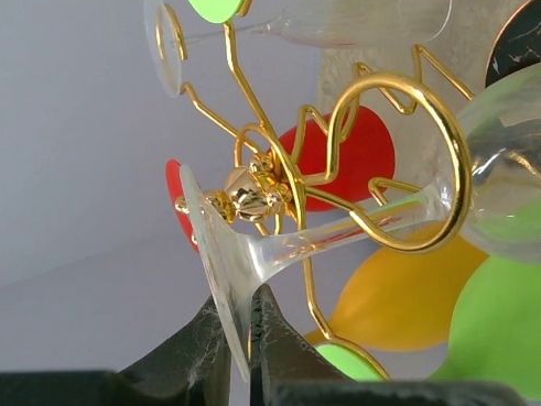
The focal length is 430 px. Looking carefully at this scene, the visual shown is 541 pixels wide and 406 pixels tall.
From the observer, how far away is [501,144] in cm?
13.2

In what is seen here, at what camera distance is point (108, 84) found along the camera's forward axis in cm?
53.2

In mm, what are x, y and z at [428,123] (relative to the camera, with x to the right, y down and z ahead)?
(180, -91, 494)

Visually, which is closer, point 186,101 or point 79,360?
point 79,360

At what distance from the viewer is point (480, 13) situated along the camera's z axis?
40.0cm

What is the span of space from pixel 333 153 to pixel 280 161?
0.240ft

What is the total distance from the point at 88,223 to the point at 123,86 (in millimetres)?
214

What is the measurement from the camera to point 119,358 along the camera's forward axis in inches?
20.83

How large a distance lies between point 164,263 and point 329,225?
1.816ft

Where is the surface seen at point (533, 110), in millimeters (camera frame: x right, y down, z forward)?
(80, -28, 131)

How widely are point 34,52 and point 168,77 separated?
0.996 feet

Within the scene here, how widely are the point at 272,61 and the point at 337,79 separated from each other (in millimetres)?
97

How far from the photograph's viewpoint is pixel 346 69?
591mm

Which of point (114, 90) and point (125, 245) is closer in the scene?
point (114, 90)

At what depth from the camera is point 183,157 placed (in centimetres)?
64.3

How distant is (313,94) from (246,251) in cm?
58.7

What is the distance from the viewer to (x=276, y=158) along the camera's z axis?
0.682ft

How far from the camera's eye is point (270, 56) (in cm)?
61.7

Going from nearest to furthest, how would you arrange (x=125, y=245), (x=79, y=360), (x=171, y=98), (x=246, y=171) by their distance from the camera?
(x=246, y=171) < (x=79, y=360) < (x=171, y=98) < (x=125, y=245)

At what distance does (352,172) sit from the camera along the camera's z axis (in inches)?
13.25

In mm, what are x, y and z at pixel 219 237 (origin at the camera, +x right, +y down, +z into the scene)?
(-15, 10, 125)

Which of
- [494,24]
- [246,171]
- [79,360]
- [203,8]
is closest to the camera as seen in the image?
[203,8]

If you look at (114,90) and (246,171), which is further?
(114,90)
